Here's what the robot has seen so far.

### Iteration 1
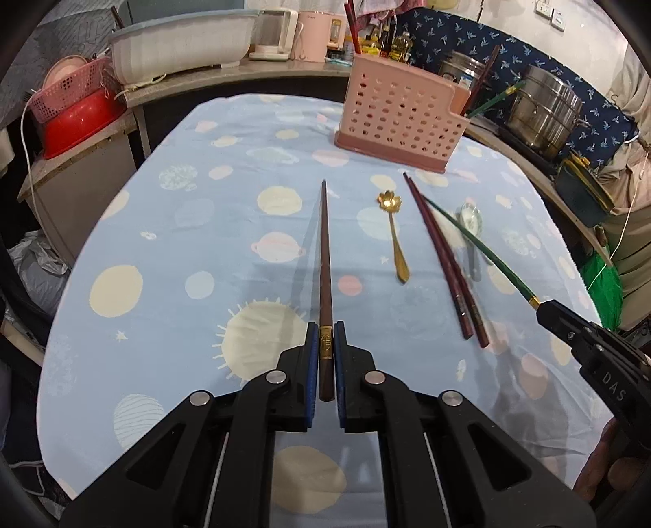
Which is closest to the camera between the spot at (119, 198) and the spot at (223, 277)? The spot at (223, 277).
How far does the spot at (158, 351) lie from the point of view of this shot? 13.5 cm.
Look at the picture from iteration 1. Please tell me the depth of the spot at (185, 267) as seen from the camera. 18.2 cm.
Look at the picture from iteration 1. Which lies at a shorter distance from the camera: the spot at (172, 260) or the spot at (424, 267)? The spot at (172, 260).

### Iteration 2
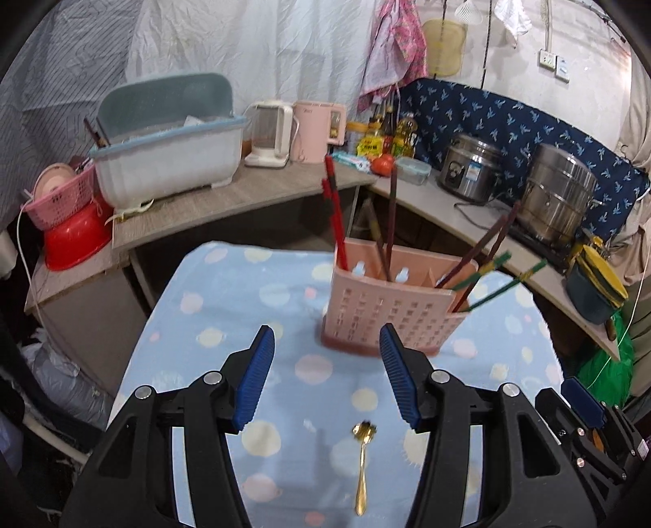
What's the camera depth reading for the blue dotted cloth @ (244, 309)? 37.2 cm.

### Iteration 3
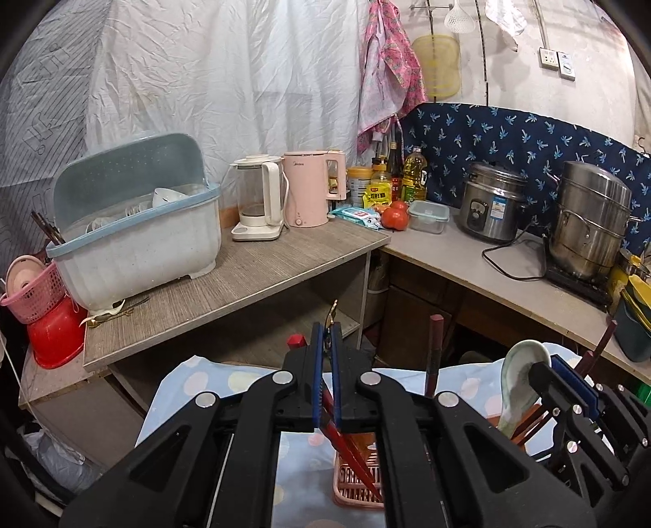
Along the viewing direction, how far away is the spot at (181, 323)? 37.8 cm.
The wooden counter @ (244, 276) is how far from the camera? 52.2 cm.
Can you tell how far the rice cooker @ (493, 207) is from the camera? 68.2 cm.
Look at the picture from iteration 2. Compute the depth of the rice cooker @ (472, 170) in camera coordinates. 80.1 cm.
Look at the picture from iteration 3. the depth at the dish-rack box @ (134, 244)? 36.0 cm.

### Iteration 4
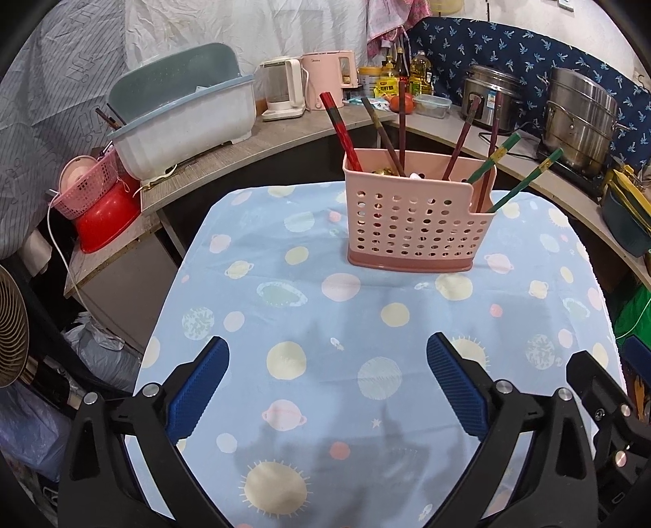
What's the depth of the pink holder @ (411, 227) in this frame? 28.0 cm.
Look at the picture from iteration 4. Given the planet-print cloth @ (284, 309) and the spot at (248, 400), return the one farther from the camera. The planet-print cloth @ (284, 309).
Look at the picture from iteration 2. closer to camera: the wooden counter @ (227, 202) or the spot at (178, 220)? The spot at (178, 220).
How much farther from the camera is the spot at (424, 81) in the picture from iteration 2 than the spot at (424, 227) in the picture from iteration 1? 74.2 cm.
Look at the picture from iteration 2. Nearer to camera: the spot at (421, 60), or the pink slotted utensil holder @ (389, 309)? The pink slotted utensil holder @ (389, 309).
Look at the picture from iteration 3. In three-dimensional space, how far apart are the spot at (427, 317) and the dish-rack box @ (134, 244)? 87.0 cm.
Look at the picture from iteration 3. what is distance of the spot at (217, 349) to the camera 74.4 cm.
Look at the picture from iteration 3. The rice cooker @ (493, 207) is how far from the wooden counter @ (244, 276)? 77.6 cm.
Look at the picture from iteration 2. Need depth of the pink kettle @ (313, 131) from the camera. 79.0 cm.
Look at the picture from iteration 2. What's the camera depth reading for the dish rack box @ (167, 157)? 44.3 cm.
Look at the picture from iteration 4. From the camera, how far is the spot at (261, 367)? 25.9 cm.
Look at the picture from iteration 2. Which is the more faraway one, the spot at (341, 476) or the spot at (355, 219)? The spot at (355, 219).
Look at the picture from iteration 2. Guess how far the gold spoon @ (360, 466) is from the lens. 21.3 cm.
